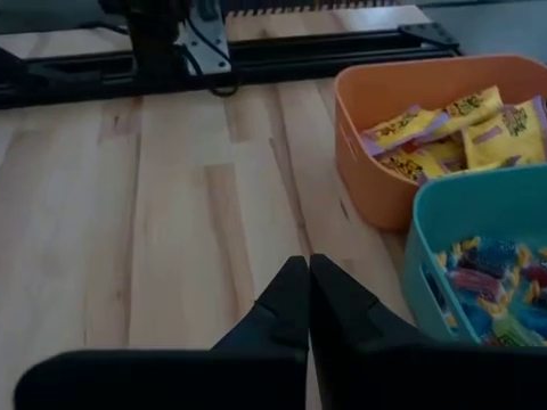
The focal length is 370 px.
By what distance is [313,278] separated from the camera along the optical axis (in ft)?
0.287

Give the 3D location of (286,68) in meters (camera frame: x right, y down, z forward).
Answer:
(0.016, -0.167, 0.456)

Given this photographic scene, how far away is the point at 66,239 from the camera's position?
306 millimetres

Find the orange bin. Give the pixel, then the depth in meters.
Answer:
[373, 182], 0.275 meters

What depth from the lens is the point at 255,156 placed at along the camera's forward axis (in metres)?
0.376

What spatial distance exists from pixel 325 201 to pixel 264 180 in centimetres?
6.1

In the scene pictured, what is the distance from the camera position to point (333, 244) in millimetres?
311

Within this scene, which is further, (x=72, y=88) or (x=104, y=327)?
(x=72, y=88)

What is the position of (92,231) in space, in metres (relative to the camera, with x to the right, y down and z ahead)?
(-0.156, 0.023, 0.312)

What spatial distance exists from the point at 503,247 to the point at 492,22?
9.130 feet

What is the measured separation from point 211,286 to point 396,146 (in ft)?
0.631

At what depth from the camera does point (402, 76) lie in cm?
34.8

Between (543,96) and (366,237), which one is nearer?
(366,237)

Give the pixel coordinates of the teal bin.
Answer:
(430, 273)

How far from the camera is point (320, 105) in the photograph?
43.4 cm

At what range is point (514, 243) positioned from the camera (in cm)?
30.2

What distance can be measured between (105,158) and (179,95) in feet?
0.409

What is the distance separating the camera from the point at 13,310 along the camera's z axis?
0.266 metres

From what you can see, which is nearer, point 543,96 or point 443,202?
point 443,202
